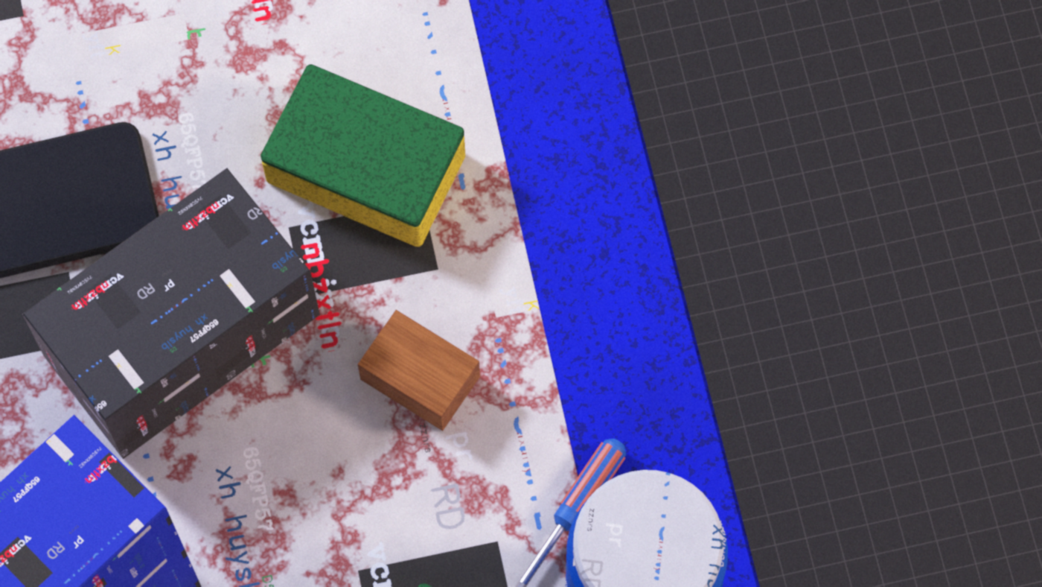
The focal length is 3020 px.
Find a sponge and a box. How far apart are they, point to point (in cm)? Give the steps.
Sponge: at (364, 155), depth ≈ 159.7 cm
Box: at (174, 312), depth ≈ 153.2 cm
Offset in the image plane ≈ 12.4 cm
Depth offset = 159.7 - 153.2 = 6.5 cm
Total distance = sqrt(offset in the image plane^2 + depth offset^2) = sqrt(12.4^2 + 6.5^2) = 14.0 cm
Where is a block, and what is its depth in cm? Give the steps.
Pixel: (419, 369)
Edges: (373, 341), (464, 398)
Apparent span = sqrt((464 - 373)^2 + (398 - 341)^2) = 107 px
Physical span ≈ 5.6 cm
Distance = focal length * physical span / apparent span = 3020 * 5.6 / 107 = 158.1 cm
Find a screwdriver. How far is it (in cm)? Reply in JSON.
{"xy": [577, 495], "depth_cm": 155.9}
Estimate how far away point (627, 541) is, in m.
1.414
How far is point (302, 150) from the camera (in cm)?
159.8
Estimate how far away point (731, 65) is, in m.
2.611
